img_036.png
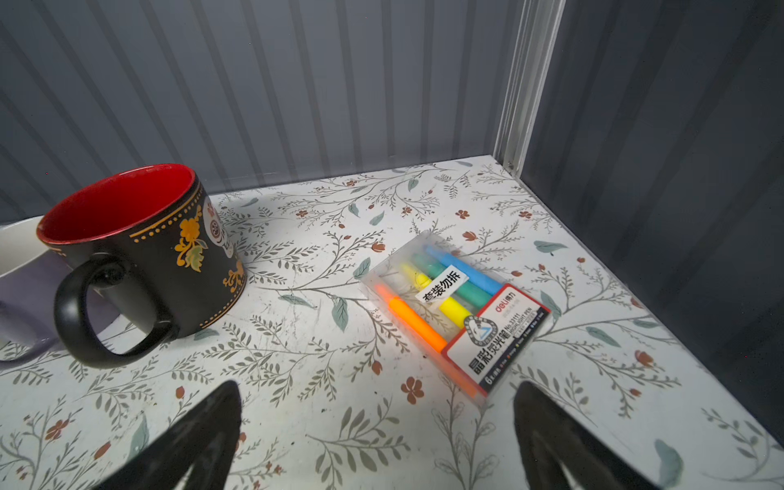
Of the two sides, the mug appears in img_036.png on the left.
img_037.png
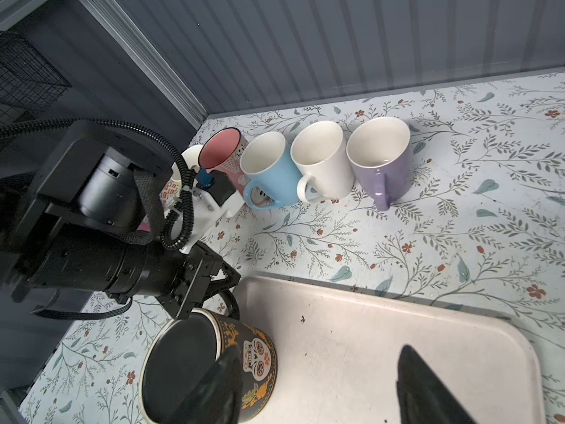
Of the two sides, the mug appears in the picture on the right.
